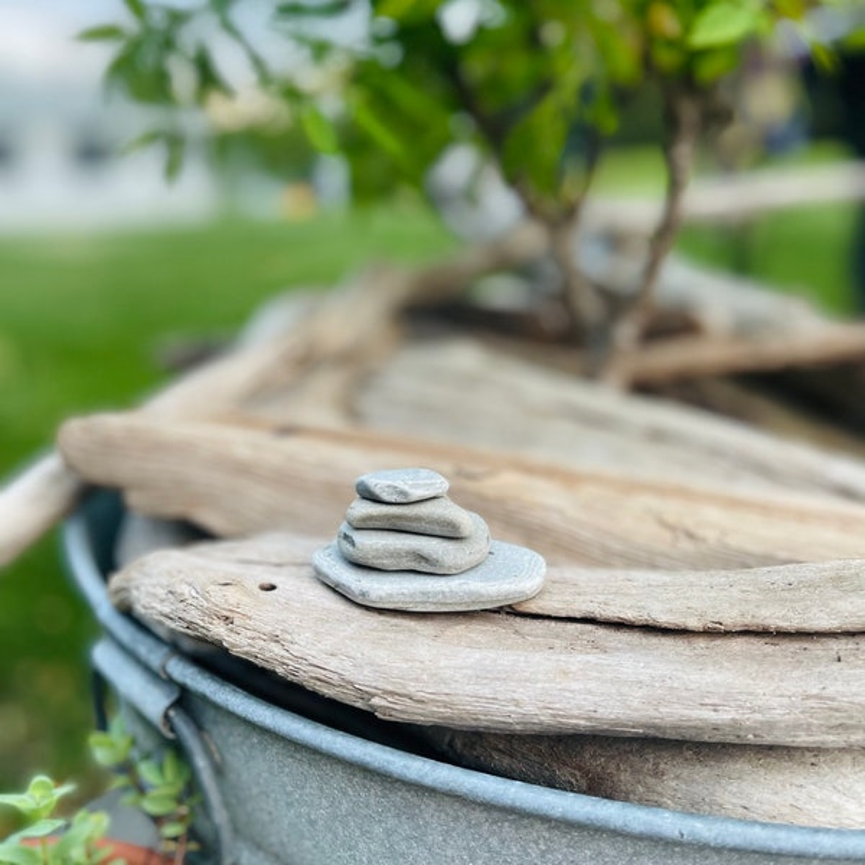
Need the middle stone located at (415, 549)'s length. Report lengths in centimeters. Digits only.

4.8

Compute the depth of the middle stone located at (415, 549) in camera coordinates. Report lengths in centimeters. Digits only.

48.8

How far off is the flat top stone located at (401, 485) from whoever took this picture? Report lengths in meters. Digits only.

0.484

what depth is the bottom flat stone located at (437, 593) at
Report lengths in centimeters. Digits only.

48.7

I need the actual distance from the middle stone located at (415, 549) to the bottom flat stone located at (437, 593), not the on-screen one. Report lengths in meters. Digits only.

0.015

